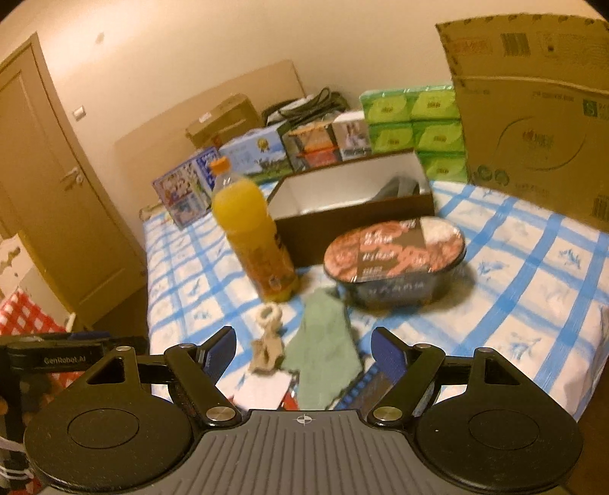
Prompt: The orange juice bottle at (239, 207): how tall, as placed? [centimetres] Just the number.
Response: 25

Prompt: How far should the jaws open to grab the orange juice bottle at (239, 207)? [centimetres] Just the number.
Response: 8

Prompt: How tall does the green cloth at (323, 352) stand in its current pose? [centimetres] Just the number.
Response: 7

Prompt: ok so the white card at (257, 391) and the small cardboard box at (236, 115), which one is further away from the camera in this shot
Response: small cardboard box

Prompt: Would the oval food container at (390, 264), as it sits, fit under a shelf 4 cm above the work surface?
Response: Nope.

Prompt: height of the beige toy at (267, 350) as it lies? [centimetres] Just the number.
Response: 4

